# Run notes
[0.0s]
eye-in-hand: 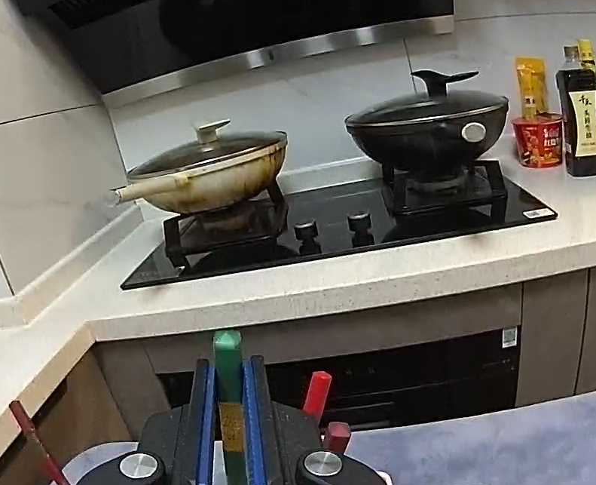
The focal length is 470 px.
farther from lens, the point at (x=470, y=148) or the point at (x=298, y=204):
The point at (x=298, y=204).
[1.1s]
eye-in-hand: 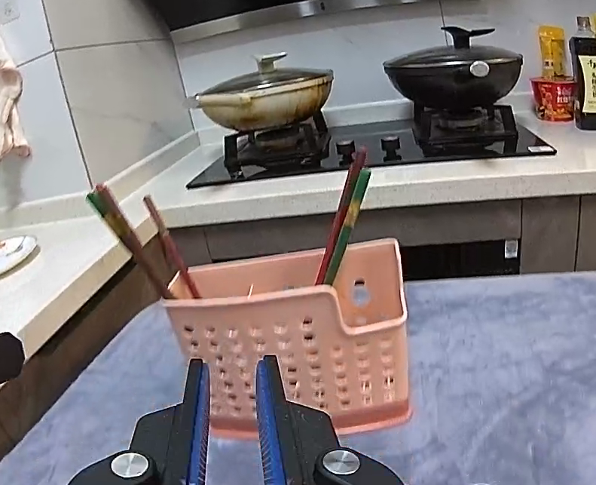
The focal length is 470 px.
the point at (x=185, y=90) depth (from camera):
53.5 inches.
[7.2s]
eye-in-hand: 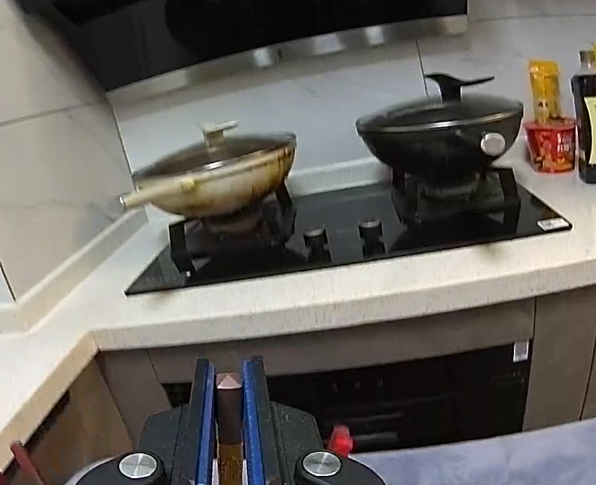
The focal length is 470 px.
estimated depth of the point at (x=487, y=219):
29.8 inches.
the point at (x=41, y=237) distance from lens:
31.0 inches.
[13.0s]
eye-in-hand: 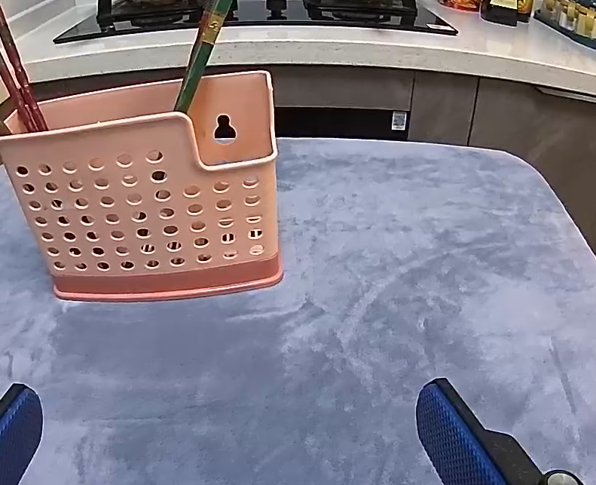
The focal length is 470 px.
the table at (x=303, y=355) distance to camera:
11.8 inches.
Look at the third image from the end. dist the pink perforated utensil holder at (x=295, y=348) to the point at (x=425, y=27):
44.3 inches.
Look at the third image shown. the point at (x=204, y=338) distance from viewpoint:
25.8 inches.
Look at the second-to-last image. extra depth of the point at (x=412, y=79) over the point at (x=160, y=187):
12.9 inches.
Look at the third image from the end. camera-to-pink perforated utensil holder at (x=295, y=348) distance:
13.6 inches.
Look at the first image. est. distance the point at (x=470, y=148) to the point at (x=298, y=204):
16.4 inches.
